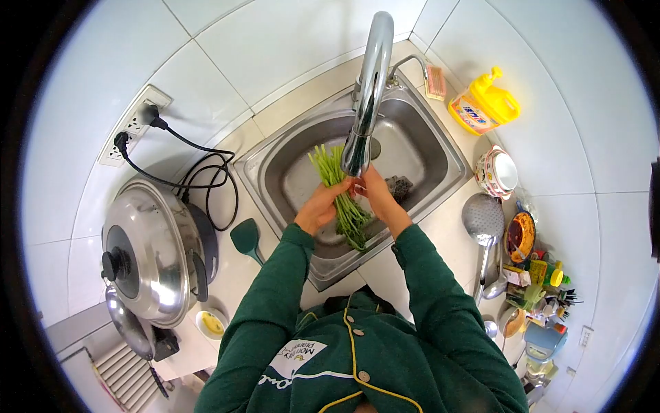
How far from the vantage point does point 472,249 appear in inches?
22.15

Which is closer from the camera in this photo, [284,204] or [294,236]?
[294,236]

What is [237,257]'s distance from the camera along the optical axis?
614 mm

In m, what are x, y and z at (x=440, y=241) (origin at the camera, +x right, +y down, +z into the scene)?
(0.273, 0.089, 0.566)

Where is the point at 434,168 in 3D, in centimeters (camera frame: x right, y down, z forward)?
(29.0, -13.8, 64.1)

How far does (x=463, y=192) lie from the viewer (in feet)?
1.848

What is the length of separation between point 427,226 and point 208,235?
61.3 cm

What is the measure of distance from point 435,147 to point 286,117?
1.467 feet

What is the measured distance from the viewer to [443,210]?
562mm

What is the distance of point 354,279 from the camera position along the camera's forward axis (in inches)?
21.45

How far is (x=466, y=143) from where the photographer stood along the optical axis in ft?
1.809

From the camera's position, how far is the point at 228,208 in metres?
0.507

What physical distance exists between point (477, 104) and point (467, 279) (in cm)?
52.4

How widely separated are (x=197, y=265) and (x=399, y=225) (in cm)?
37.8

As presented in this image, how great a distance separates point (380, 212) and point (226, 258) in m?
0.485

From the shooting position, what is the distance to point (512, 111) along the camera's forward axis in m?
0.358

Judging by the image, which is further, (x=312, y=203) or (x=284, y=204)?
(x=284, y=204)

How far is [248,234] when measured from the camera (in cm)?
50.8

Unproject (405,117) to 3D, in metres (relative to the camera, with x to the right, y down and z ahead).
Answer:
(0.190, -0.295, 0.609)

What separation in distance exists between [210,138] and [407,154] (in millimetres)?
632
